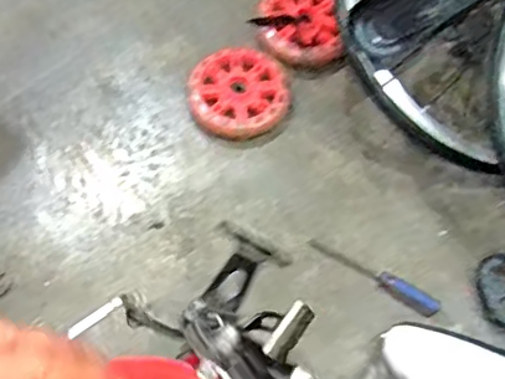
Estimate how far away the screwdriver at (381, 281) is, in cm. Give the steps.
Edges: (314, 240), (437, 313)
Physical span parallel to the image plane ≈ 13.1 cm
Apparent span = sqrt((437 - 314)^2 + (313 - 240)^2) = 143 px
Focal length ≈ 690 px
Distance from the camera = focal length * physical span / apparent span = 690 * 13.1 / 143 = 63.2 cm
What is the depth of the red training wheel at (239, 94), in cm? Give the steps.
Edges: (186, 94), (291, 94)
Physical span parallel to the image plane ≈ 10.7 cm
Apparent span = 291 - 186 = 105 px
Distance from the camera = focal length * physical span / apparent span = 690 * 10.7 / 105 = 70.3 cm
